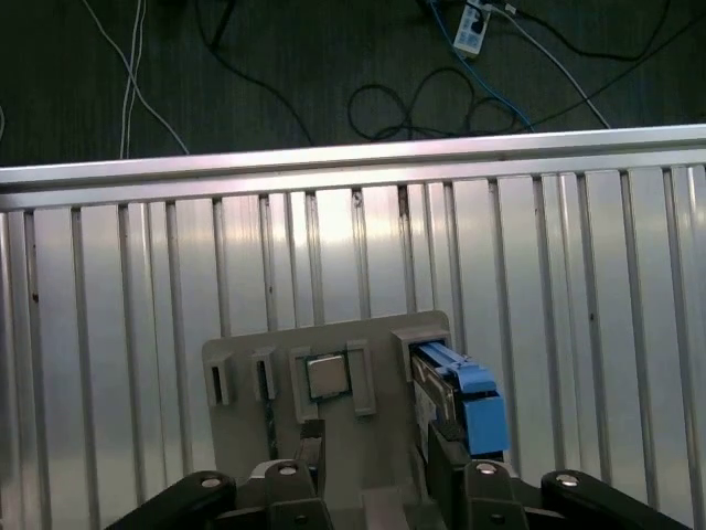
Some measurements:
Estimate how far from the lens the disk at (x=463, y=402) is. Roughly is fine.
22 centimeters
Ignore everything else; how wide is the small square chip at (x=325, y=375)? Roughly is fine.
3 centimeters
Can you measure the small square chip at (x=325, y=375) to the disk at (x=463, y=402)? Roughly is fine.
16 centimeters
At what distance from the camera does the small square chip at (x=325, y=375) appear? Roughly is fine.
36 centimeters
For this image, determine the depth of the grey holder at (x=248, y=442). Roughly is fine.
36 centimeters
